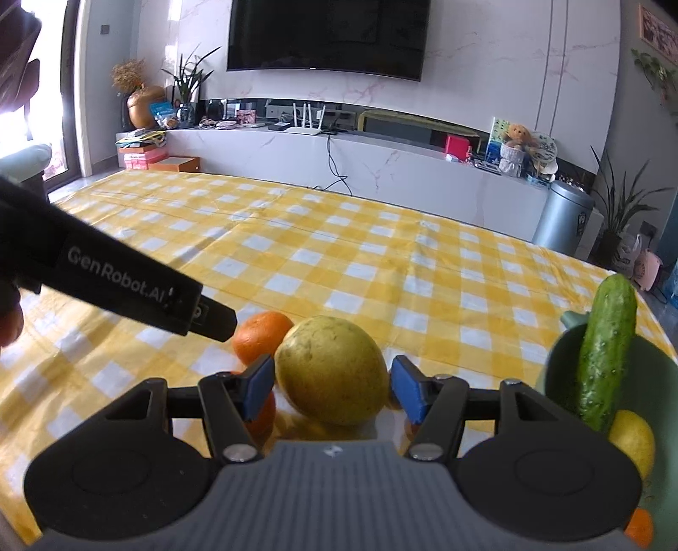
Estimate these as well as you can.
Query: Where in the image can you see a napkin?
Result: Not visible.
